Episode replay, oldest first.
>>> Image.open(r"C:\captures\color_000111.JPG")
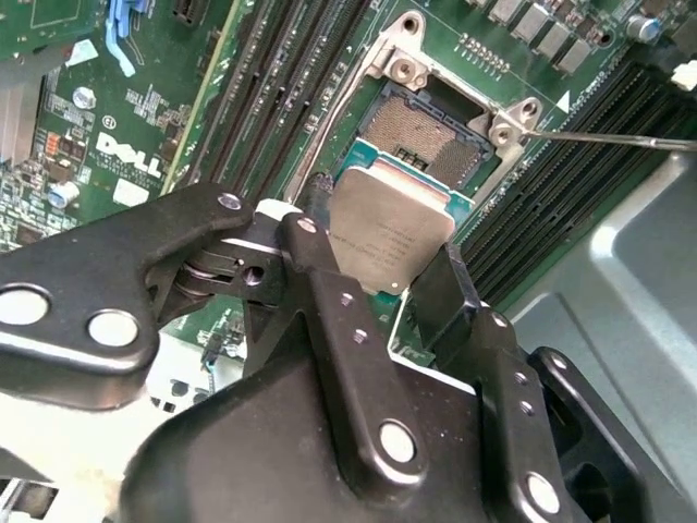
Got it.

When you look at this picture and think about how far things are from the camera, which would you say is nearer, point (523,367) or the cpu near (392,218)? point (523,367)
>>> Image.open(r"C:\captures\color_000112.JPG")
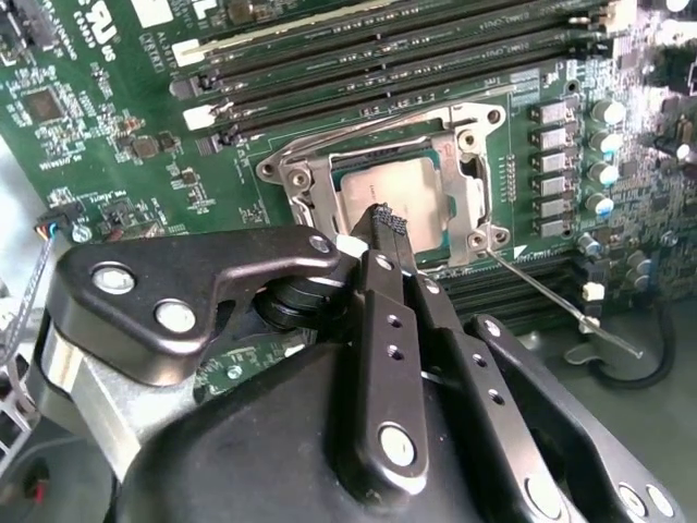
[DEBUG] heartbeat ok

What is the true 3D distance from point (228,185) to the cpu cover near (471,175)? approximately 10.3cm
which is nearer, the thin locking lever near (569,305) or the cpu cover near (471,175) the cpu cover
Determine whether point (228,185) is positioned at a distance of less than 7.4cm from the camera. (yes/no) no
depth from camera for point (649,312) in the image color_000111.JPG approximately 16.0cm
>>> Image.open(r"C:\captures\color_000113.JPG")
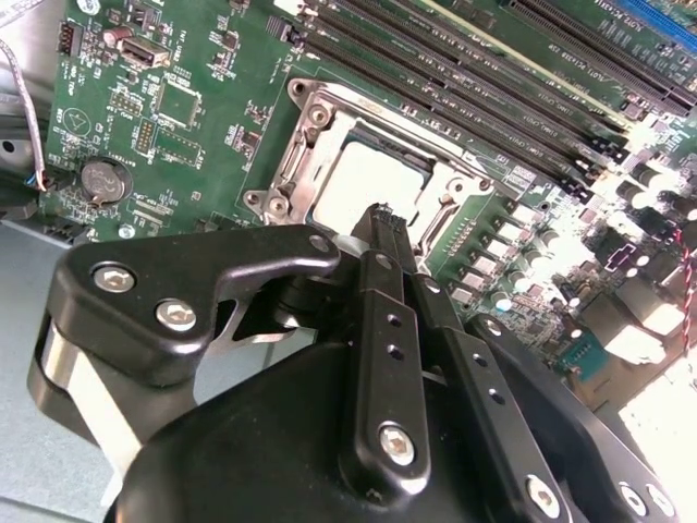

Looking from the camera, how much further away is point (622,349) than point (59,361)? approximately 13.6cm
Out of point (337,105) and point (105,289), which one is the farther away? point (337,105)
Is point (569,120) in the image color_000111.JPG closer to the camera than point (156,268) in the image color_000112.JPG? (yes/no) no
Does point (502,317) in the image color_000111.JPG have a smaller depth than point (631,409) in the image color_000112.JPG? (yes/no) yes
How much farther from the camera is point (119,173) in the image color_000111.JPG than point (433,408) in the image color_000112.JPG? 9.4cm
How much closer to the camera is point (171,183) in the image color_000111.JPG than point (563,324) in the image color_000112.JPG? 7.8cm
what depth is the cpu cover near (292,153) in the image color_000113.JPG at approximately 19.2cm
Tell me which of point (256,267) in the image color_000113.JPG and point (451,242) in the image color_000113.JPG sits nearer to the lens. point (256,267) in the image color_000113.JPG
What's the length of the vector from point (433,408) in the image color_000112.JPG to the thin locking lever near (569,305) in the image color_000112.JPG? approximately 15.6cm
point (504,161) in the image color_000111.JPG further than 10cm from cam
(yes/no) yes
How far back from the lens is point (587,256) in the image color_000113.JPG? approximately 21.9cm
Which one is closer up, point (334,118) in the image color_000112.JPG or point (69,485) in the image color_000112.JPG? point (334,118) in the image color_000112.JPG
